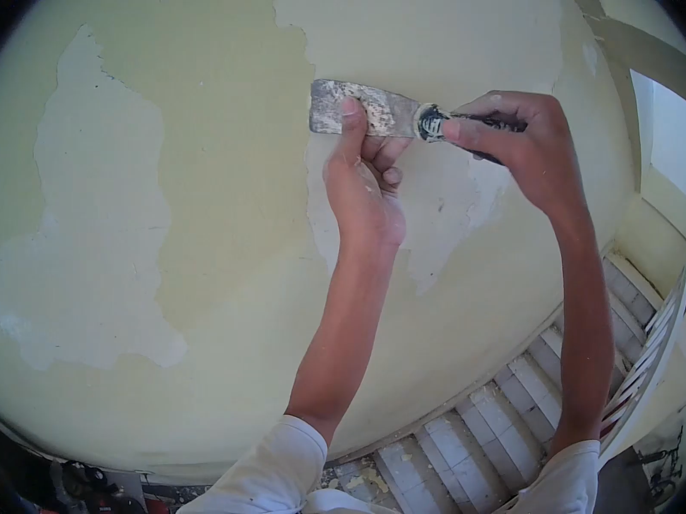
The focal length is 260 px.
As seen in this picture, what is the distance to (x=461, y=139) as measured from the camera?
0.153 m

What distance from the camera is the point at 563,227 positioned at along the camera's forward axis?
0.129 meters

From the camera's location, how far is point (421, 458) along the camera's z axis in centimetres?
141.1

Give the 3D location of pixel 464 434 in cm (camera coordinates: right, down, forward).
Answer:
(85.5, 125.7, 140.3)

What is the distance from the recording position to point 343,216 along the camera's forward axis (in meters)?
0.197

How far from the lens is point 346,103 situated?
179mm

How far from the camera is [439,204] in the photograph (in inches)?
12.95

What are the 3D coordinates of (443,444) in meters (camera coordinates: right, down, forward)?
(0.682, 1.279, 1.361)

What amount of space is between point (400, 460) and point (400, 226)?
1.894 m

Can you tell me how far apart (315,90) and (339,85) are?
0.85 inches

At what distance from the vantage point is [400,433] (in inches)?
57.06

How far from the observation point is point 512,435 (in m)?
1.242

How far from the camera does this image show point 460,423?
1.483m

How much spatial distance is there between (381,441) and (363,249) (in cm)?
176.1

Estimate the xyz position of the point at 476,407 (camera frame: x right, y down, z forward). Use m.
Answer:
(0.912, 1.028, 1.419)

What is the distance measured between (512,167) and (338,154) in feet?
0.399

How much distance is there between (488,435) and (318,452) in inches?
69.03
